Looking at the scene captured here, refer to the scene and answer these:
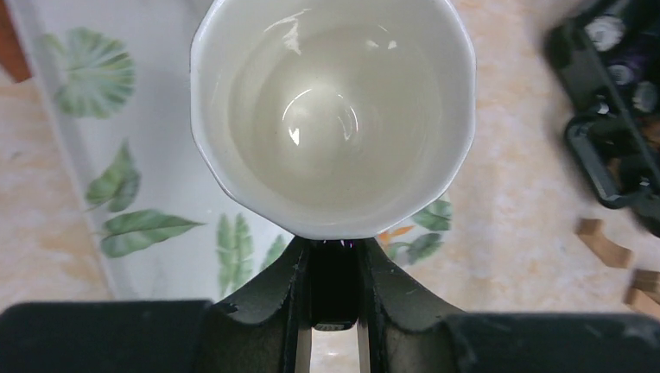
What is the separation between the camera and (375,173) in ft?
0.429

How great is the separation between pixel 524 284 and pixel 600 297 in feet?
0.448

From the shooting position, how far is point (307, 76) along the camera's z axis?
0.444ft

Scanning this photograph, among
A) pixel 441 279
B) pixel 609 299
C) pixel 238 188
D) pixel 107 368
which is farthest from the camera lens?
pixel 609 299

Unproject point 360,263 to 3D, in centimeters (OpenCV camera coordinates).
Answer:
(0.9, 2.3, 11.0)

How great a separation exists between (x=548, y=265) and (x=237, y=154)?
1.518 ft

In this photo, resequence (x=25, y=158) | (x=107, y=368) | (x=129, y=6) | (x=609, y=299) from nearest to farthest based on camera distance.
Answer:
(x=107, y=368) → (x=25, y=158) → (x=129, y=6) → (x=609, y=299)

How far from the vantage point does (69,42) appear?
0.284 meters

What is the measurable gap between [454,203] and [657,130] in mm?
268

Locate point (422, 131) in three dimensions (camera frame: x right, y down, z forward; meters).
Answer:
(0.030, -0.018, 0.120)

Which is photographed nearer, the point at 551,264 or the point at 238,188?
the point at 238,188

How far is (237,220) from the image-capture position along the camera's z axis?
319 millimetres

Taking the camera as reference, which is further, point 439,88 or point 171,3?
point 171,3

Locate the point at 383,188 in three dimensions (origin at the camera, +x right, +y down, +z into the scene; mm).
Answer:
(17, 1, 121)

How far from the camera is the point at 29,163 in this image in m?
0.275

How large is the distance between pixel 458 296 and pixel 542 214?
0.158 metres

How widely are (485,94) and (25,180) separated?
45.1 centimetres

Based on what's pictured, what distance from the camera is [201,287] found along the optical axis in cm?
30.5

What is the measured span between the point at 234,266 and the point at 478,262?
0.872 ft

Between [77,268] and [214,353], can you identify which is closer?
[214,353]

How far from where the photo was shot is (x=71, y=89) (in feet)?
0.926

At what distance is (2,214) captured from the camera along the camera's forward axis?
26.7 cm

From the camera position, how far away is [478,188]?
16.61 inches
